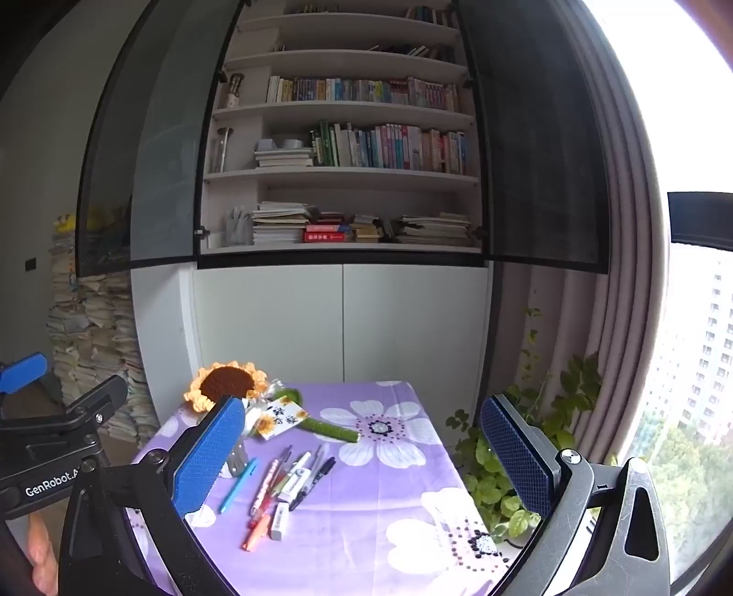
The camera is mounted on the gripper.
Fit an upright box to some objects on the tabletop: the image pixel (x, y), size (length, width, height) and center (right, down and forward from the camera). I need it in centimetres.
1. white eraser: [293, 485]; [6.4, 2.0, 1.5]; [-10.9, 28.3, 34.7] cm

